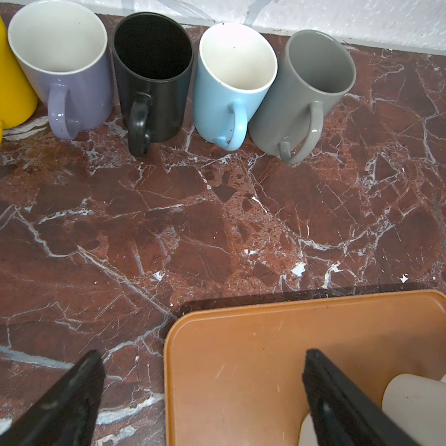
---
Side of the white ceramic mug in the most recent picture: right.
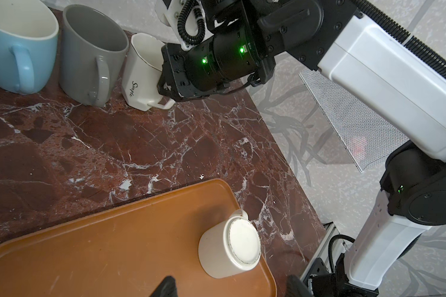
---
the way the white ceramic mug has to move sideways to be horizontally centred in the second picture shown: right.
